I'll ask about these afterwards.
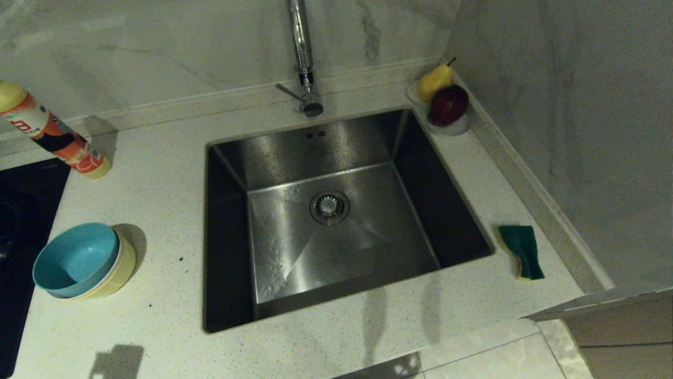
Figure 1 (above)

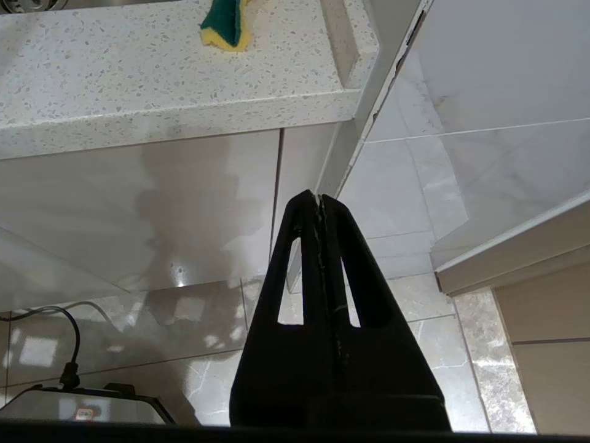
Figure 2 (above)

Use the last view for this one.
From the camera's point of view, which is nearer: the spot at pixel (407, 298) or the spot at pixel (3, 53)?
the spot at pixel (3, 53)
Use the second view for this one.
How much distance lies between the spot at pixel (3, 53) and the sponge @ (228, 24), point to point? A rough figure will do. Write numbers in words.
sixteen centimetres
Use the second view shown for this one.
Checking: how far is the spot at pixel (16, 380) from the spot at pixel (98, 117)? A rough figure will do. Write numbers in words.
ninety-nine centimetres
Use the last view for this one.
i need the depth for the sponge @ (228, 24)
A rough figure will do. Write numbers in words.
twenty-seven centimetres
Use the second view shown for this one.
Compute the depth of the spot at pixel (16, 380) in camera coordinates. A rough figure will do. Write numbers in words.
ninety-five centimetres
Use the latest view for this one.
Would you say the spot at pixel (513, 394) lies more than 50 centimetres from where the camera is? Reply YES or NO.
YES
